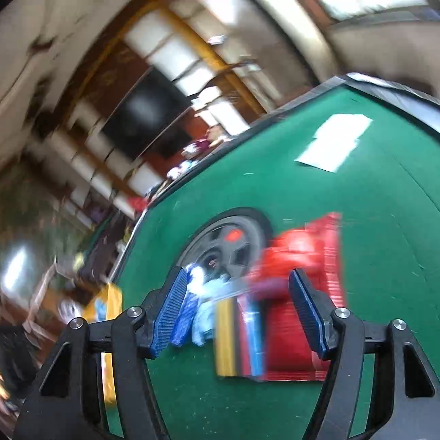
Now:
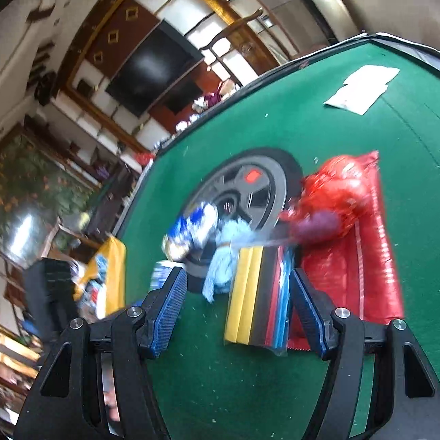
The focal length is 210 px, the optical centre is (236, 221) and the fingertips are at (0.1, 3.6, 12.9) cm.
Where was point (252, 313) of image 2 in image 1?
[234, 351]
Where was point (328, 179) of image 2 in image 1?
[278, 251]
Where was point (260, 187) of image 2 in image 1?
[240, 245]
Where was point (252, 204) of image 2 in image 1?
[234, 262]
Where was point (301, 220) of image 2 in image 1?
[263, 282]
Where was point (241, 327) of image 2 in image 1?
[224, 364]
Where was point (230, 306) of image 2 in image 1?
[215, 347]
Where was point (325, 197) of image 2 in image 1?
[277, 266]
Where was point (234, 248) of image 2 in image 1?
[216, 301]
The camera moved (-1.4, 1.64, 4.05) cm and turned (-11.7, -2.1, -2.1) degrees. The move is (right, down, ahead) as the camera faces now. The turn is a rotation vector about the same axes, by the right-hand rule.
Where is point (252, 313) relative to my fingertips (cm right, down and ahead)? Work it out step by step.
Same point in image 1: (234, 351)
Lens distortion: too large to triangulate
Estimated depth ~ 13.8 cm
Right of the camera ~ 1.1 cm
Down from the camera ~ 6.5 cm
From the fingertips = (right, down, depth) - fingertips = (1.1, 6.5, 13.8) - (0.1, 3.6, 12.9) = (1.0, 2.9, 0.9) cm
Would closing now pinch that exact spot? no
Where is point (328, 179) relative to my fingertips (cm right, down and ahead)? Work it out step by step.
Same point in image 1: (278, 251)
Lens distortion: too large to triangulate
Estimated depth ~ 12.1 cm
Right of the camera ~ 5.8 cm
Down from the camera ~ -2.6 cm
From the fingertips = (right, down, depth) - fingertips = (5.8, -2.6, 12.1) - (0.1, 3.6, 12.9) = (5.7, -6.2, -0.8) cm
Would closing now pinch that exact spot? no
